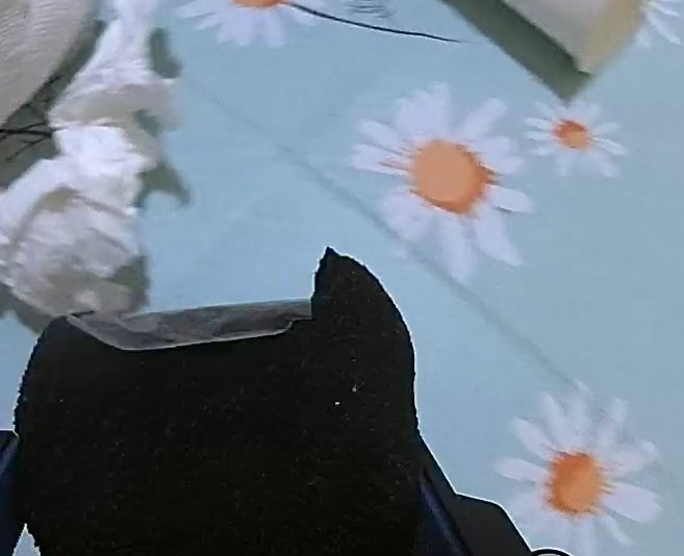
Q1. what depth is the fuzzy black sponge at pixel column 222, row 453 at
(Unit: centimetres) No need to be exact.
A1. Approximately 10 centimetres.

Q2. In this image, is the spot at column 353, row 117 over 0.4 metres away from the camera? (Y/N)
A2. N

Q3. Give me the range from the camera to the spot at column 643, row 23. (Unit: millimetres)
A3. 240 millimetres or so.

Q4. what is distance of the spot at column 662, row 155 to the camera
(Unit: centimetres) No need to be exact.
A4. Close to 22 centimetres.

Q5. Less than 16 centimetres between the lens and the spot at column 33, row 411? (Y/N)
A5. Y

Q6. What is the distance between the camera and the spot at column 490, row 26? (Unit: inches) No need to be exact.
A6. Roughly 9 inches.

